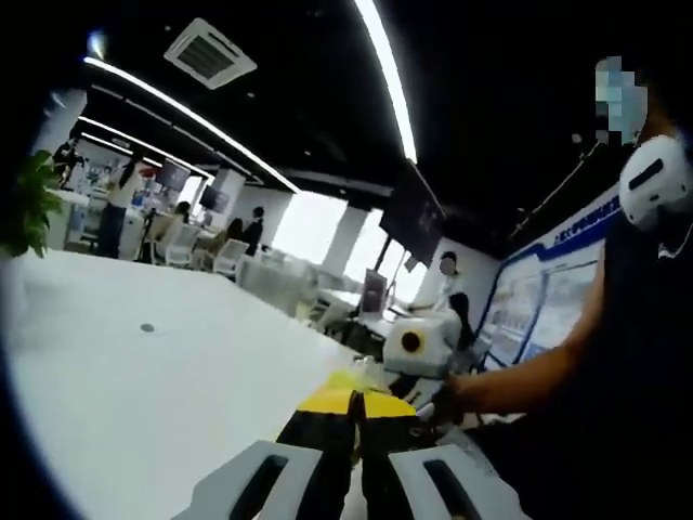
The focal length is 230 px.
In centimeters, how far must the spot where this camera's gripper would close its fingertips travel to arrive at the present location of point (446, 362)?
15.7

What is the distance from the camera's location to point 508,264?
3.36 metres

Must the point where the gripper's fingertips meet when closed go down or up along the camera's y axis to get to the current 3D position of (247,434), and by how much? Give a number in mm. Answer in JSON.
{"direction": "down", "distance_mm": 202}

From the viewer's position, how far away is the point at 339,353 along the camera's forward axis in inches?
32.58

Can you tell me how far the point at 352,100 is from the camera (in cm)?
207.1

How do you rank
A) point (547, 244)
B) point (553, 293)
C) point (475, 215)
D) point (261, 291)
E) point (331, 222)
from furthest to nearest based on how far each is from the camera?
point (331, 222), point (475, 215), point (547, 244), point (553, 293), point (261, 291)

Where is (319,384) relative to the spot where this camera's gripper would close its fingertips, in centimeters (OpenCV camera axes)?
(-9.8, 22.5, 43.4)

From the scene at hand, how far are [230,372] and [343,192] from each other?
479.8cm

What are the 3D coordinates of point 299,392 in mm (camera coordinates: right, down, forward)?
(-136, 262, 477)

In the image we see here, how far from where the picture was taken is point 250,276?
1.19 metres

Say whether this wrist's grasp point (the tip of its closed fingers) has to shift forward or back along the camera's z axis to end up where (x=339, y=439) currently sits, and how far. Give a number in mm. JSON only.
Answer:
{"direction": "back", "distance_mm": 58}

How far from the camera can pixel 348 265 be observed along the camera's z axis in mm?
4720

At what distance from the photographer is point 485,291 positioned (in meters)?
3.81

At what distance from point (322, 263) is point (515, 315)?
148.50 inches

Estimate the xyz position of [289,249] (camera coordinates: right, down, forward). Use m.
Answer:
(-1.552, -0.685, 5.023)

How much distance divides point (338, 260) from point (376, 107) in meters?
3.17

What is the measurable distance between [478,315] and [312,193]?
4.45m

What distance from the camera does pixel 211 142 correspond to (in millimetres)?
3540

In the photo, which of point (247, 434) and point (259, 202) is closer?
point (247, 434)

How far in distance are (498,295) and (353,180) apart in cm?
333.8

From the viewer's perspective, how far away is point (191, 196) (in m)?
4.57

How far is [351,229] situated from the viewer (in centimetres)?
481.8

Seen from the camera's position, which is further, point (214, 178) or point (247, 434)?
point (214, 178)

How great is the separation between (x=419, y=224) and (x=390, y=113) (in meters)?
1.96

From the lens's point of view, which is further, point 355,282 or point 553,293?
point 355,282

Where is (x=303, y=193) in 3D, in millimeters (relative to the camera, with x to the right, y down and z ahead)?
(-1308, -2081, 5143)

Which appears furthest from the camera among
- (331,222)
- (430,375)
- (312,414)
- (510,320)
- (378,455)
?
(331,222)
